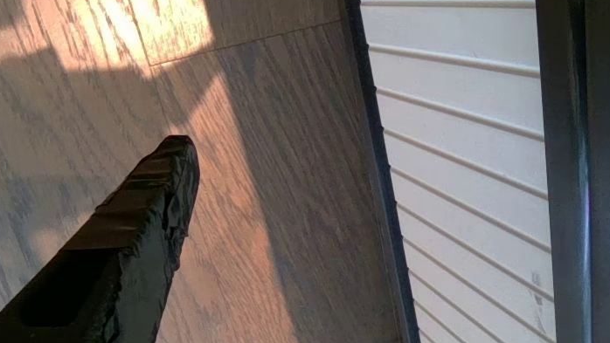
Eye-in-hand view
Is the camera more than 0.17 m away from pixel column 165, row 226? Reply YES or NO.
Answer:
NO
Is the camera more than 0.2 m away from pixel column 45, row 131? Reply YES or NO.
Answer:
YES
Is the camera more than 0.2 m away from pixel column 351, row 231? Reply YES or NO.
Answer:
YES
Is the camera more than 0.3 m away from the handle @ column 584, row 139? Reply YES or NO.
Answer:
NO
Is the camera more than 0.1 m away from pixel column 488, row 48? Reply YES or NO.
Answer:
YES
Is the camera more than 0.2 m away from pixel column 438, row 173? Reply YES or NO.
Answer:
YES
